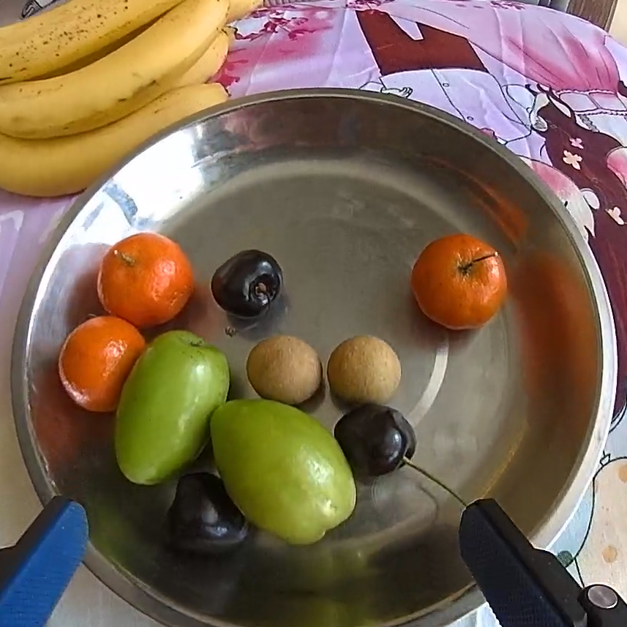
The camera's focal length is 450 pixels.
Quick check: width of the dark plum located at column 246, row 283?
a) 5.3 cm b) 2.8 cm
b

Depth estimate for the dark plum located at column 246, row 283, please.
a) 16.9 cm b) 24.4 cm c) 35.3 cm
a

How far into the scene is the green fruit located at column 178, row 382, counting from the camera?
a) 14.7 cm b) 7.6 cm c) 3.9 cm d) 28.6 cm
a

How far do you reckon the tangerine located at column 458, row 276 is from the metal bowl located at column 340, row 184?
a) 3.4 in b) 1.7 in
a

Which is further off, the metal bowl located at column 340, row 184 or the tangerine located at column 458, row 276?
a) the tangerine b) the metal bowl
b

